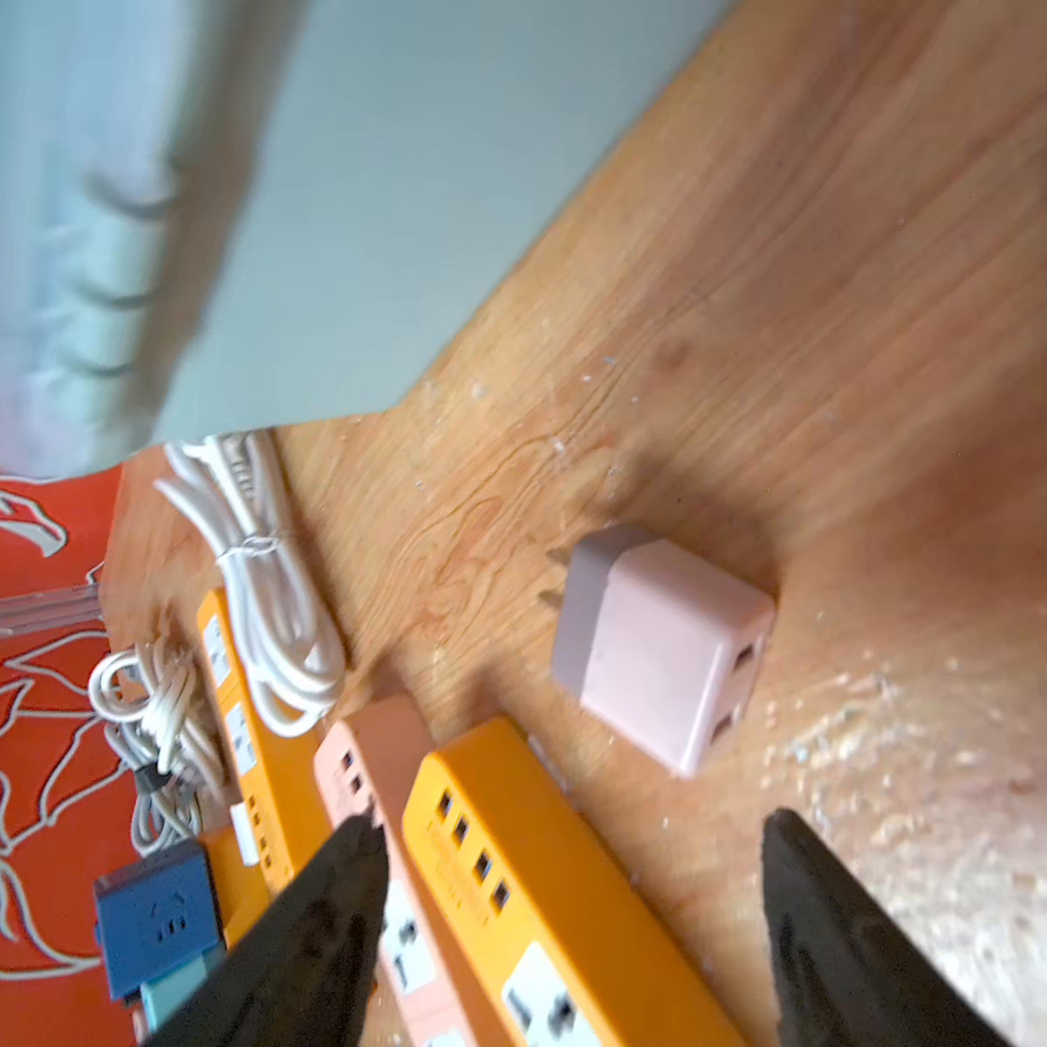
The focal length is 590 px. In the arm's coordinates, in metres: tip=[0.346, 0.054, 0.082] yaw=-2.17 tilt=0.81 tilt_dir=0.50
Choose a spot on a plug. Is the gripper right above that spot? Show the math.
Plug: pixel (660, 648)
Spot straight below the gripper: (731, 730)
Gap right in the image ≈ -0.013 m
Gap up in the image ≈ 0.017 m
Image right, in the arm's axes = (cos(yaw), sin(yaw)) = (cos(-2.17), sin(-2.17)) = (-0.564, -0.826)
Image up, in the arm's axes = (-sin(yaw), cos(yaw)) = (0.826, -0.564)
Move = gap right * image right + gap up * image up = -0.013 * (-0.564, -0.826) + 0.017 * (0.826, -0.564) = (0.021, 0.001) m
Target = tip + move = (0.346, 0.054) + (0.021, 0.001) = (0.367, 0.055) m
Length of the move = sqrt(0.021^2 + 0.001^2) = 0.021 m
Lined up (within 0.02 m)? 0.021 >= 0.02, so no
